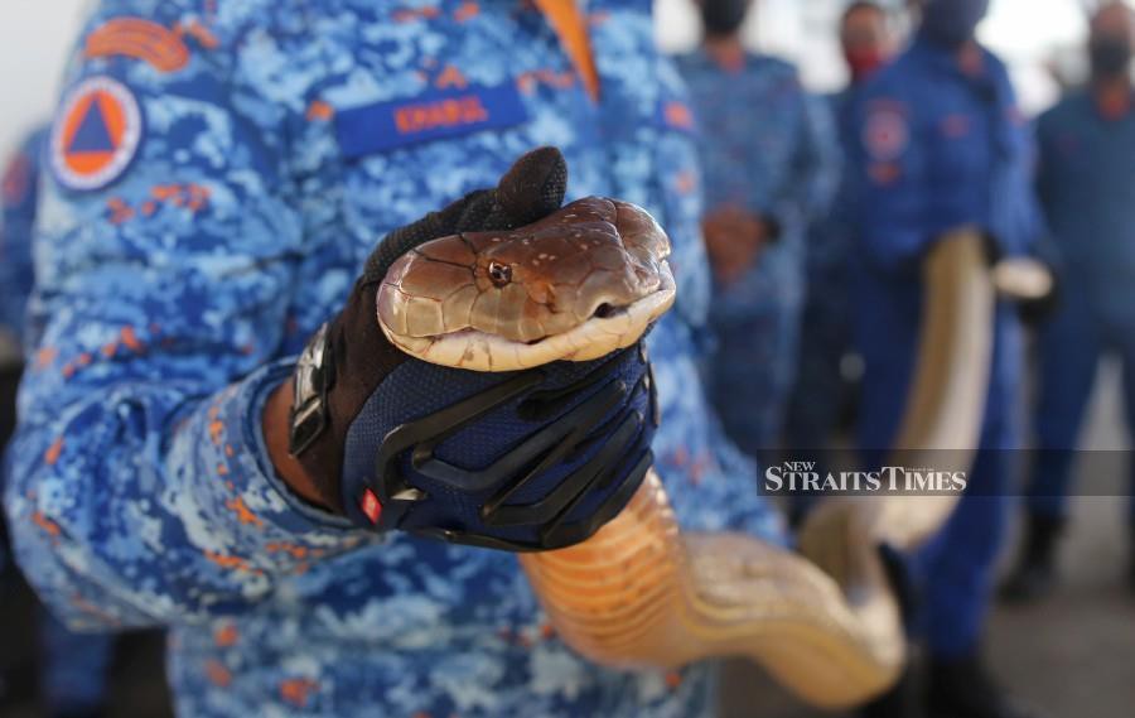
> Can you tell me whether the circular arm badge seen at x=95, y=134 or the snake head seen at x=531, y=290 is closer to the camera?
The snake head is closer.
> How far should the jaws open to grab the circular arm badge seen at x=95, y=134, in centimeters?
It measures about 5.9 cm.
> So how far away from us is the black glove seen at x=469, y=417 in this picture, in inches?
Looks like 26.3 in.
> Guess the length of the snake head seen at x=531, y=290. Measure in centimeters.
Somewhere around 11.3 cm.
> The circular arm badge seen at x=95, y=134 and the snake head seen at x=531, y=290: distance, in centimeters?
About 31.4 cm, straight-line.
